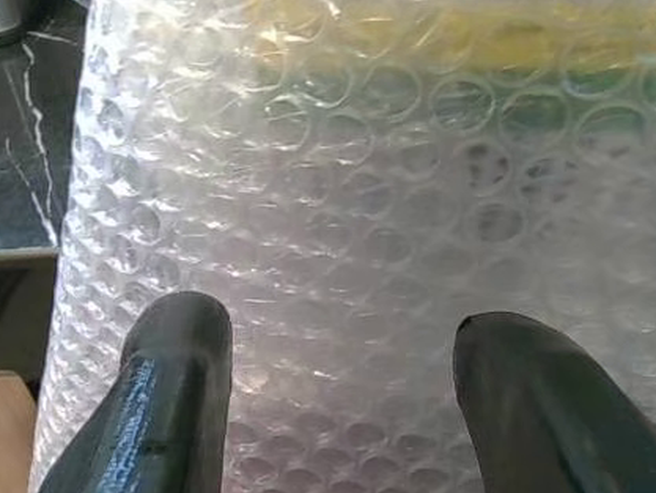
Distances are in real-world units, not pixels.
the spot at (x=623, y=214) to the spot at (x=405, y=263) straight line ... 3.7 centimeters
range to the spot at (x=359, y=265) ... 11.7 centimeters
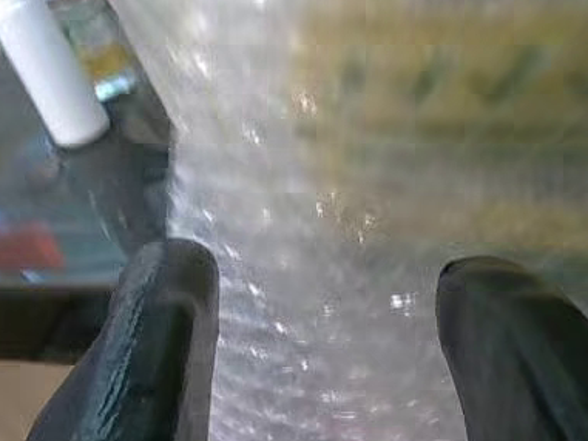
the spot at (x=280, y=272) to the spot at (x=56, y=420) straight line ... 7.5 centimeters
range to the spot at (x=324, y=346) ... 13.7 centimeters
